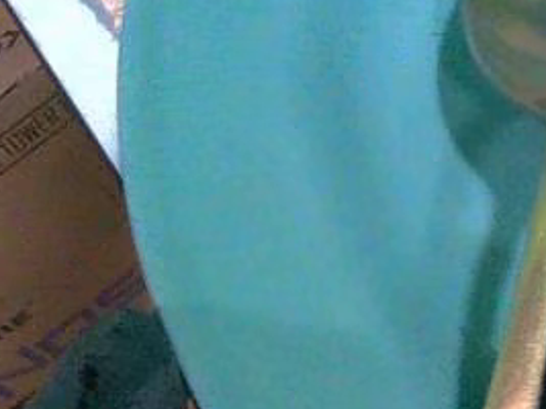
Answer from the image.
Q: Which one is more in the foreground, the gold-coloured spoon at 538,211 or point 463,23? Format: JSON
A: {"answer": "gold-coloured spoon at 538,211"}
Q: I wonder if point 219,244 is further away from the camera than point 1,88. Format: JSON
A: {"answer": false}
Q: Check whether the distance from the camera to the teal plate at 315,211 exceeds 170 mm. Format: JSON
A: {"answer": false}
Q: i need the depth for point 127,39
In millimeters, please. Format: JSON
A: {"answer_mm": 118}
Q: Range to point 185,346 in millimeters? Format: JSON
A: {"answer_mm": 95}
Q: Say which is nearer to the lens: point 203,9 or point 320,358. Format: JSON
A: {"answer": "point 320,358"}
